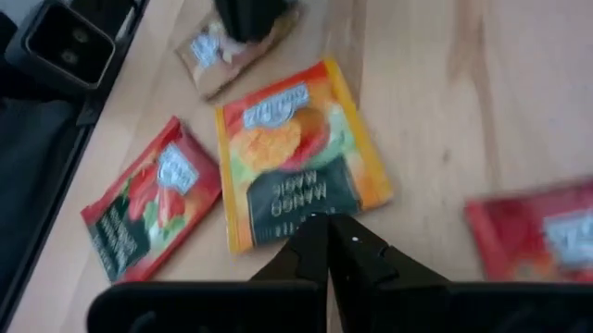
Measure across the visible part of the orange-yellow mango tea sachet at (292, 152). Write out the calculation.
Actual size ≈ 6.6 cm
Edges: (221, 177), (366, 128)
Size in pixels = √((366 - 221)² + (177 - 128)²) = 153 px
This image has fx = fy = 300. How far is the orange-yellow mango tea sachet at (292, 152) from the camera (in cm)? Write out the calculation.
Distance from the camera = focal length × actual size / size in pixels = 300 × 6.6 / 153 = 12.9 cm
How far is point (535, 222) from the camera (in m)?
0.086
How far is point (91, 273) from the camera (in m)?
0.152
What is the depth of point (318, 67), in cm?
13.8
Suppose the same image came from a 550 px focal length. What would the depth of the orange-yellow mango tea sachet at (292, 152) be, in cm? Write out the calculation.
Distance from the camera = focal length × actual size / size in pixels = 550 × 6.6 / 153 = 23.7 cm
